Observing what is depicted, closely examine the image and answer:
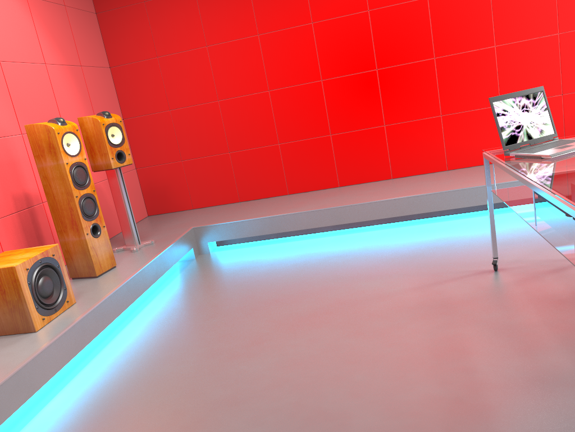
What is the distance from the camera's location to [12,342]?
245cm

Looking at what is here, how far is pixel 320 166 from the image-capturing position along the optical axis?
186 inches

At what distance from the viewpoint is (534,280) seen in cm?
261

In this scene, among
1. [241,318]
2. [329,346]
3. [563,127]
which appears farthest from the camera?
[563,127]

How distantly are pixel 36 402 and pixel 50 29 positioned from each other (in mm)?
2969

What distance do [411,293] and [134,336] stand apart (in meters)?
1.59

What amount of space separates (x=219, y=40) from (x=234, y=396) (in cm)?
347

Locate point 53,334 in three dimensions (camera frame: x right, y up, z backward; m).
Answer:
(-1.16, -0.58, -2.45)

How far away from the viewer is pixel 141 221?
16.1 feet

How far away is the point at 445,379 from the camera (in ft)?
6.30

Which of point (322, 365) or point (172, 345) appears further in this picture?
point (172, 345)

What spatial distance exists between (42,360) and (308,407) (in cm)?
127

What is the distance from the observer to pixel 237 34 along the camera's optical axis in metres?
4.55

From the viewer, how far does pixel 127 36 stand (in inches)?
186

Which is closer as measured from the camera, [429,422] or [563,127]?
[429,422]

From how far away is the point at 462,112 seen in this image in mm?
4412

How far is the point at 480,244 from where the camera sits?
326 centimetres

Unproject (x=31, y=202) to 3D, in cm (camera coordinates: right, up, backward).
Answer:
(-180, 9, -350)

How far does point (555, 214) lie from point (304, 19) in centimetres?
307

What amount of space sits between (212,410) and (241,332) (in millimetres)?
666

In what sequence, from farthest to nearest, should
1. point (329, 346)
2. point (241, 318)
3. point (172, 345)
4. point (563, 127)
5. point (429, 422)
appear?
point (563, 127), point (241, 318), point (172, 345), point (329, 346), point (429, 422)

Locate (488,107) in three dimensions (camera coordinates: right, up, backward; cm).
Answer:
(176, 95, -436)
